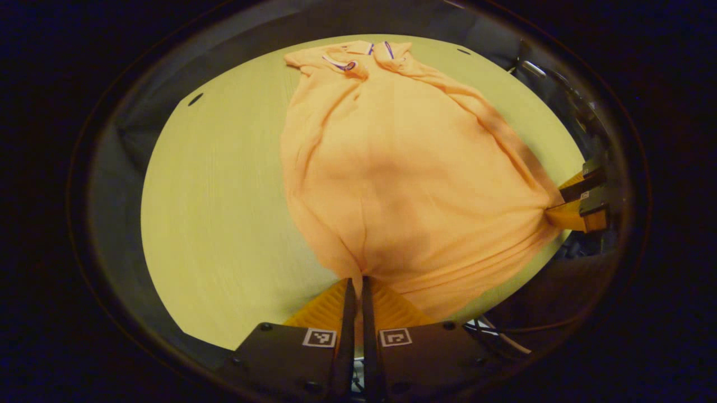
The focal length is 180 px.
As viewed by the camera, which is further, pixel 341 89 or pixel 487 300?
pixel 341 89

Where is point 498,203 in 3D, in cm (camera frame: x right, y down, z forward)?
(15.5, -0.2, 15.5)

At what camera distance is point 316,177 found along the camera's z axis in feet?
0.545

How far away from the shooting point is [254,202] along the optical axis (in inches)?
6.54

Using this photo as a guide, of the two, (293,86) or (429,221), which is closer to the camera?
(429,221)

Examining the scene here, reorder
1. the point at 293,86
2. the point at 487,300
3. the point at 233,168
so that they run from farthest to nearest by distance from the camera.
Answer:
the point at 293,86 > the point at 233,168 > the point at 487,300

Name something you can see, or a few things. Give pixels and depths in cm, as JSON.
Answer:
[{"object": "desk", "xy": [218, 224], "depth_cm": 16.0}, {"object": "orange shirt", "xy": [414, 184], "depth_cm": 16.2}]

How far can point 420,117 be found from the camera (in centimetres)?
18.1

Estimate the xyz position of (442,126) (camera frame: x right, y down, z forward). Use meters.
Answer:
(0.099, -0.106, 0.177)

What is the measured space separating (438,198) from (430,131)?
0.089 m

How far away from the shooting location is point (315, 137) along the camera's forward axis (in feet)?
0.571

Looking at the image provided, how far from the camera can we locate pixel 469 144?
0.171m

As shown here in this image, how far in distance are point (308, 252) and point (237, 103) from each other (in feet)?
1.023

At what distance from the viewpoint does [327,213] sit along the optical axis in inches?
6.24

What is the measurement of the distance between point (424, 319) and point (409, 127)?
0.200 meters

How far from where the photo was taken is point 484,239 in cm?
14.8

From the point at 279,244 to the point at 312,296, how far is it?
0.065 metres

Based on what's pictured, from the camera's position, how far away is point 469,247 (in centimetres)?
14.6
